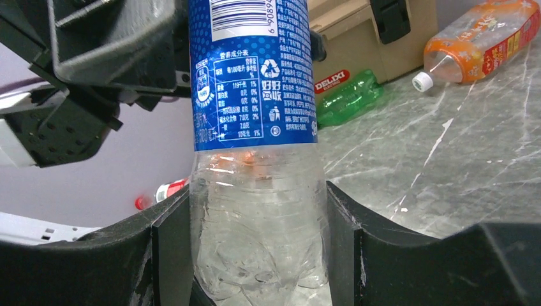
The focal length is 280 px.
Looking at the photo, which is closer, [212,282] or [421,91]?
[212,282]

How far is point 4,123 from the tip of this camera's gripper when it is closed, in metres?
0.225

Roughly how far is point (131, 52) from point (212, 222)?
7.7 cm

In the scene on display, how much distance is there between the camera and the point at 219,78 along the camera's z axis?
0.104 meters

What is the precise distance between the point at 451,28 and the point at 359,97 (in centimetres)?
19.5

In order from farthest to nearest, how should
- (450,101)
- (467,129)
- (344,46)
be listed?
1. (344,46)
2. (450,101)
3. (467,129)

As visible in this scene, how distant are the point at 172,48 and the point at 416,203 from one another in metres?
0.340

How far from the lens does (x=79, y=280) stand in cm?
5.3

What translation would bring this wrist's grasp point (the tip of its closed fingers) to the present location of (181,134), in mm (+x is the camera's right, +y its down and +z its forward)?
(-233, -63, 552)

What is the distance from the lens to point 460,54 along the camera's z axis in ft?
1.386

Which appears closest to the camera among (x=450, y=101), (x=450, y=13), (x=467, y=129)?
(x=467, y=129)

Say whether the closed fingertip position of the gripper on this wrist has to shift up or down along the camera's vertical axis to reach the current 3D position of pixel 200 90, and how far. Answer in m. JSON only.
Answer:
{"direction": "up", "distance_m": 0.043}

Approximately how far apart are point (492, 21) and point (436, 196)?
1.003 feet

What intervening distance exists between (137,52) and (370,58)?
0.489m

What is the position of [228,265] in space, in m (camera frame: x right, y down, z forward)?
(-0.018, 0.044, 0.106)

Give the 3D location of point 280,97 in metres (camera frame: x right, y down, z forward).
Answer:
(0.002, -0.020, 0.105)

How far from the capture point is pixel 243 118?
4.02 inches

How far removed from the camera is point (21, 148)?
9.16 inches

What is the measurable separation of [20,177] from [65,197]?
85 mm

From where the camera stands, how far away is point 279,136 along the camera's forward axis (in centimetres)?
10.4

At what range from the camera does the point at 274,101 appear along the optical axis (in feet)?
0.341

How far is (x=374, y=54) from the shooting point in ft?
1.685

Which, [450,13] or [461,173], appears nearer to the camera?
[461,173]

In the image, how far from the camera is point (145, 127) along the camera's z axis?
646 mm

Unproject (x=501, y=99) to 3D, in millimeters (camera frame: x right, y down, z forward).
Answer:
(334, -78, 405)

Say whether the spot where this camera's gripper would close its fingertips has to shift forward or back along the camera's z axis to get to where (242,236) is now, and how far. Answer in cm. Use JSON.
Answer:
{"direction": "back", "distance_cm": 4.4}
